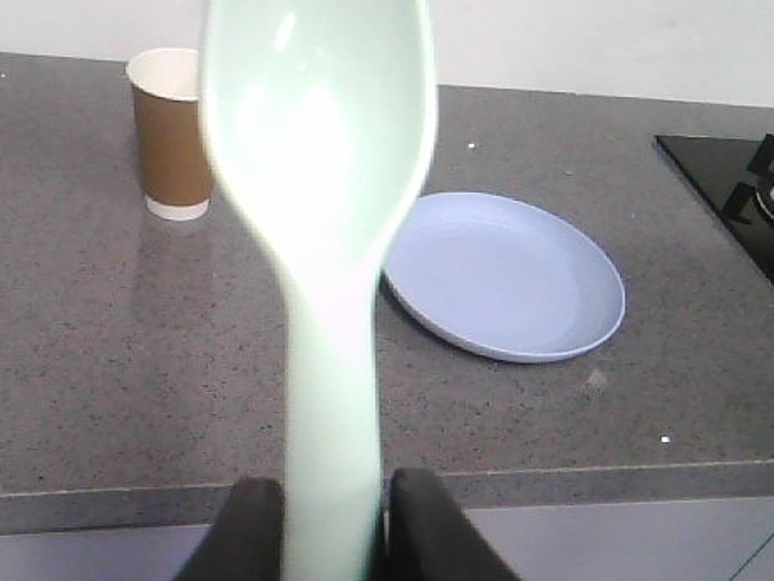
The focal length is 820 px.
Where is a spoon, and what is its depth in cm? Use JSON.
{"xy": [317, 74], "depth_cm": 14.4}
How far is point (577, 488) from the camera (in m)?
0.57
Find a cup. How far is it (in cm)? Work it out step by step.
Location: (165, 74)
Opposite edges: (160, 48), (179, 219)
Span in pixels = sqrt((179 - 160)^2 + (219 - 48)^2) = 172 px
True span ≈ 14.7 cm
Depth = focal length * true span / span in pixels = 820 * 14.7 / 172 = 70.1 cm
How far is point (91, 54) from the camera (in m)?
0.96
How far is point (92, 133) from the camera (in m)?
0.84
